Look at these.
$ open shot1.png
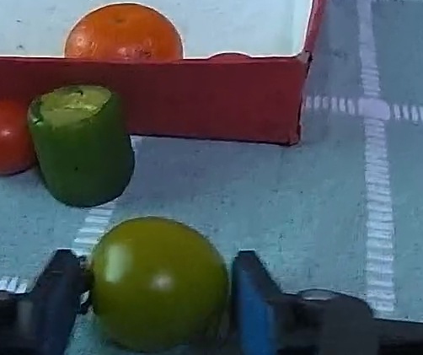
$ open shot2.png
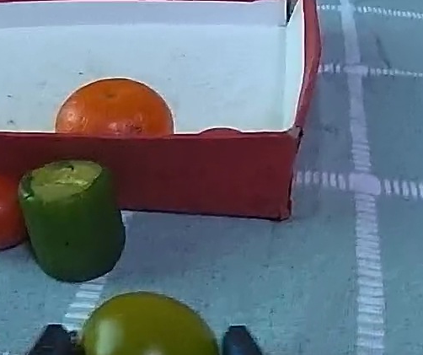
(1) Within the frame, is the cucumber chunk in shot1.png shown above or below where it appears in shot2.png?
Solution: Above
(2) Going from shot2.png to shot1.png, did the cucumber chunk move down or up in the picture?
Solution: Up
